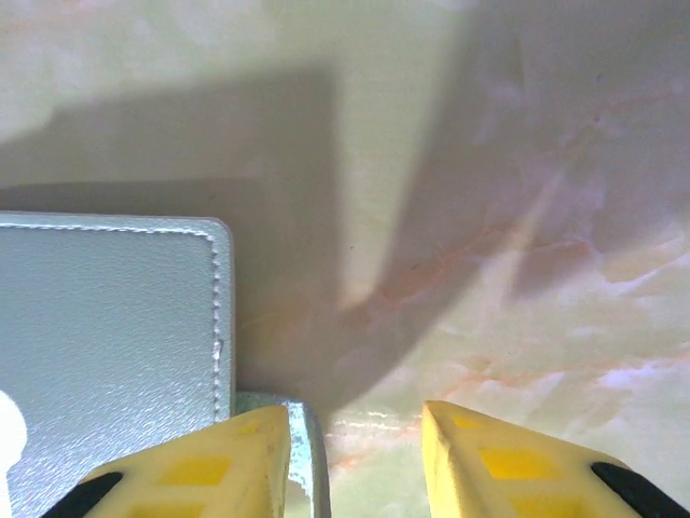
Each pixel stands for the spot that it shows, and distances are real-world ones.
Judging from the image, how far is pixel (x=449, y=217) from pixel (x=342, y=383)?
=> 49 mm
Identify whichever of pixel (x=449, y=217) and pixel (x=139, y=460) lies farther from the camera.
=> pixel (x=449, y=217)
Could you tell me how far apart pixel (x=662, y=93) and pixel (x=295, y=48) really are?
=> 83 mm
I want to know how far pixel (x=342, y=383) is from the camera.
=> 106 mm
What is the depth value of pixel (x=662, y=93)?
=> 93 mm
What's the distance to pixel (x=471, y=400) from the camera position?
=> 107 mm
